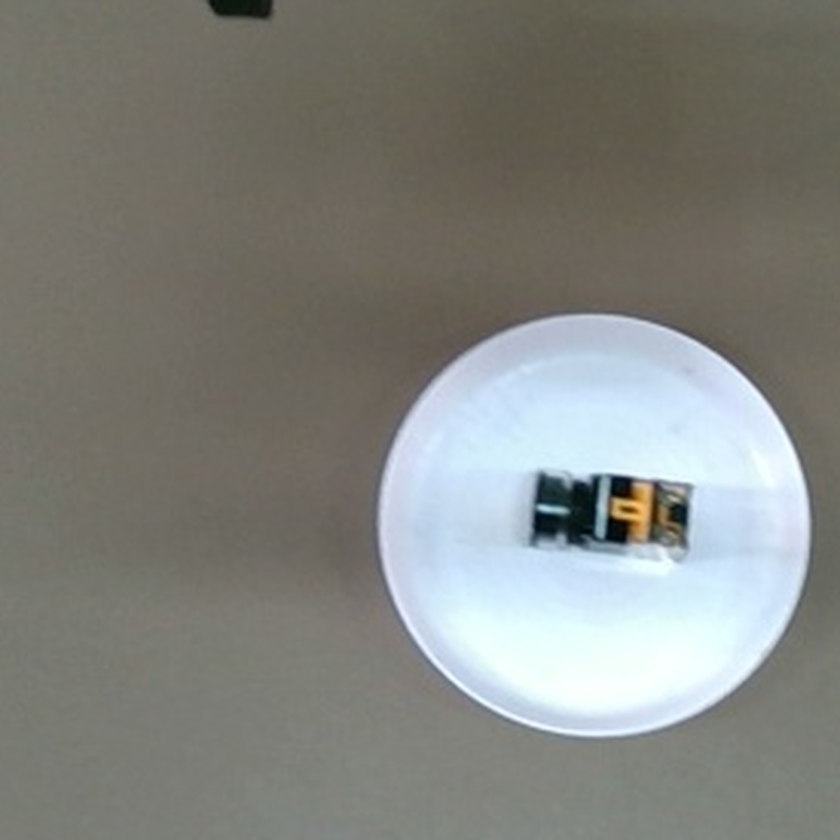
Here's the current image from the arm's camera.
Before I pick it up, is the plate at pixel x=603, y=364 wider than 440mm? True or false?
False

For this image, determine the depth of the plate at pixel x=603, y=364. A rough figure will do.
~536mm

